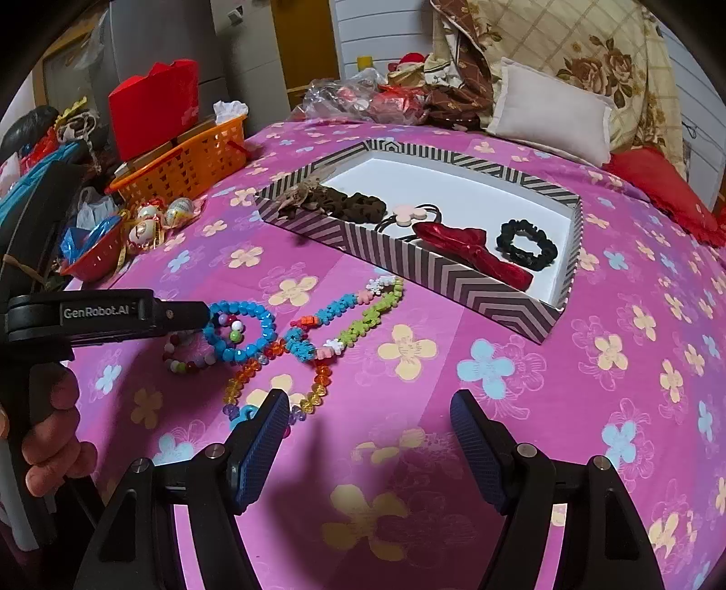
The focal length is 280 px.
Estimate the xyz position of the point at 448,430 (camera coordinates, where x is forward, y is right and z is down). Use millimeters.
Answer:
(144, 47, 60)

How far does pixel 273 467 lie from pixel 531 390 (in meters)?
0.16

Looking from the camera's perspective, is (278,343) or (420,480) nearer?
(420,480)

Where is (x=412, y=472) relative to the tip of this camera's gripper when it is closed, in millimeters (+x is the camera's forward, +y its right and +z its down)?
(2, 24, 43)

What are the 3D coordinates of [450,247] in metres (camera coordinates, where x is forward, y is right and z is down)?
(0.214, 0.069, -0.061)

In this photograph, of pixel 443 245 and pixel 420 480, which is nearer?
pixel 420 480

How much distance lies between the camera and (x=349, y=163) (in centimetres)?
37.7

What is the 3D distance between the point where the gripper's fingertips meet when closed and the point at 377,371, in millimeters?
45

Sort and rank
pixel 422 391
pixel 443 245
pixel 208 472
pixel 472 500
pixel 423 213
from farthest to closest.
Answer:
1. pixel 423 213
2. pixel 443 245
3. pixel 422 391
4. pixel 472 500
5. pixel 208 472

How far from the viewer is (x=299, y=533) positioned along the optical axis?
0.374ft

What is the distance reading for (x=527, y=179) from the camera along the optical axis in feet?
0.90

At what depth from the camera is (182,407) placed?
0.17m

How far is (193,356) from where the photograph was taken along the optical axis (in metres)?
0.19

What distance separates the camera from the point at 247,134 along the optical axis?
4.440ft

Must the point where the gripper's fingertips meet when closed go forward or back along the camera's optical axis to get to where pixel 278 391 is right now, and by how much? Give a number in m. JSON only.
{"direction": "back", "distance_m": 0.020}

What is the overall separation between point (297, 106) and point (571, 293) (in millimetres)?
1102

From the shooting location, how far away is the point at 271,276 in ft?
0.80

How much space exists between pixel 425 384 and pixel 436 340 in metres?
0.03

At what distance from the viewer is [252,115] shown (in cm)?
123.7

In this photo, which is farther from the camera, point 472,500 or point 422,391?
point 422,391

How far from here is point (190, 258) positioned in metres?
0.29

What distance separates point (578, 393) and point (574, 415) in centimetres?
1.7

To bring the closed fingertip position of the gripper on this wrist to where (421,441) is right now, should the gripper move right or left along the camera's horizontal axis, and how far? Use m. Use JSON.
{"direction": "right", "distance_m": 0.030}

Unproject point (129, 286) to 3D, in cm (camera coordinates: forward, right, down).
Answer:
(28.0, -32.2, -5.0)

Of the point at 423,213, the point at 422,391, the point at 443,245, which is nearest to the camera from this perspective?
the point at 422,391

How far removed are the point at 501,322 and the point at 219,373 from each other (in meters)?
0.21

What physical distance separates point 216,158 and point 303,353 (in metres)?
0.51
